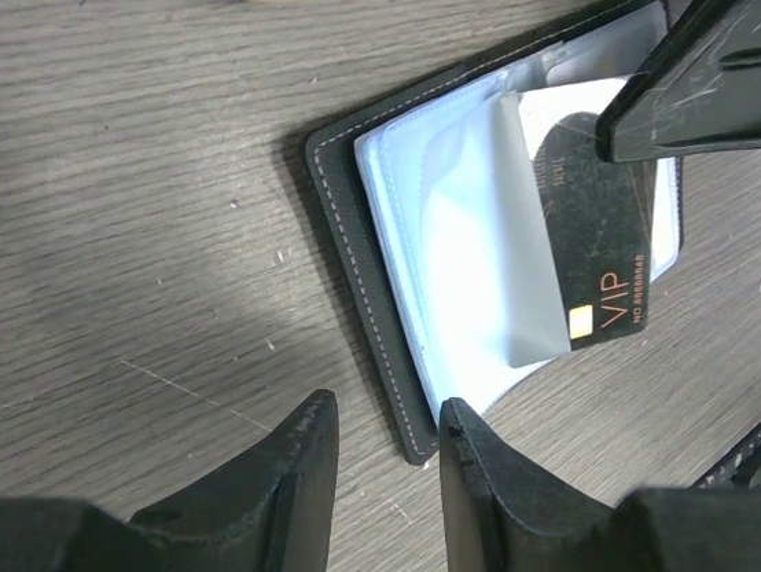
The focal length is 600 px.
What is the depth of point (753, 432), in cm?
36.3
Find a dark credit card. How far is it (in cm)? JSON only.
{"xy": [599, 235], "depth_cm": 18.7}
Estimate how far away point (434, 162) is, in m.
0.153
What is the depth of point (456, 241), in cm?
16.4
